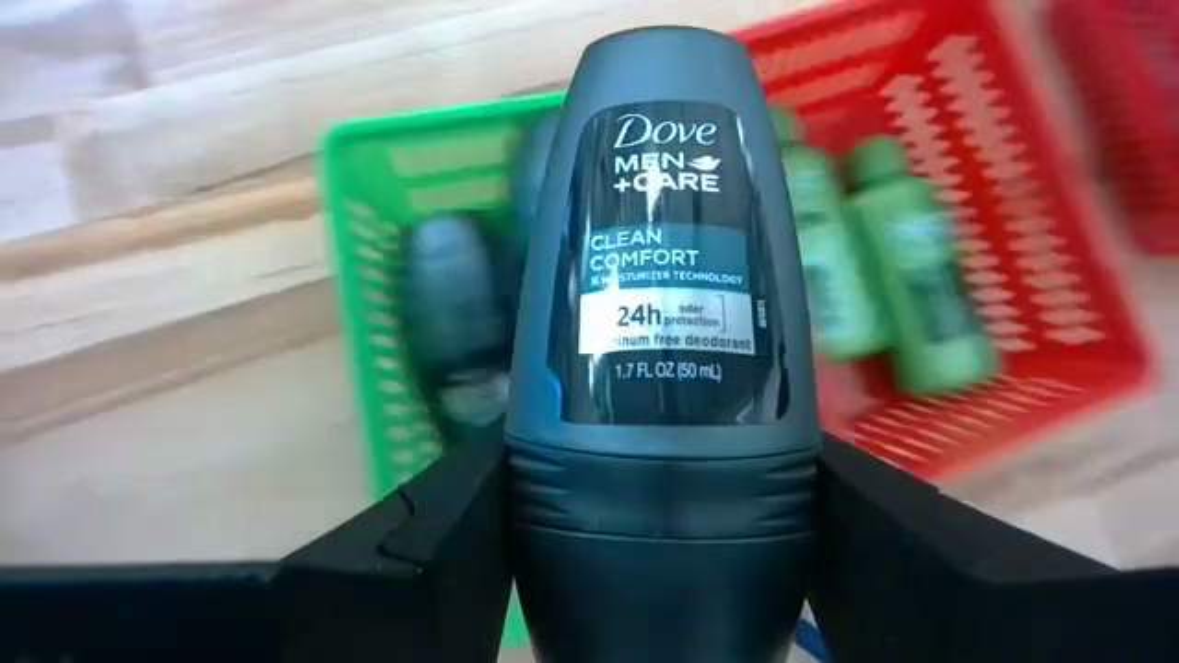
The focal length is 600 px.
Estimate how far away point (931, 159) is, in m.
0.23
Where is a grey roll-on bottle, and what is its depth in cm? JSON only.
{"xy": [665, 417], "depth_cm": 7.7}
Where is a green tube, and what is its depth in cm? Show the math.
Location: (944, 348)
Edges: (886, 136), (952, 389)
Size in pixels = sqrt((952 - 886)^2 + (389 - 136)^2) = 261 px
Real size ≈ 9.9 cm
Depth = focal length * real size / size in pixels = 600 * 9.9 / 261 = 22.8 cm
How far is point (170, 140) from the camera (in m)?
0.22
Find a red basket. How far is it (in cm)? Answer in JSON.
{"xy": [898, 67], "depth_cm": 23.0}
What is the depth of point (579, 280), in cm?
8.5
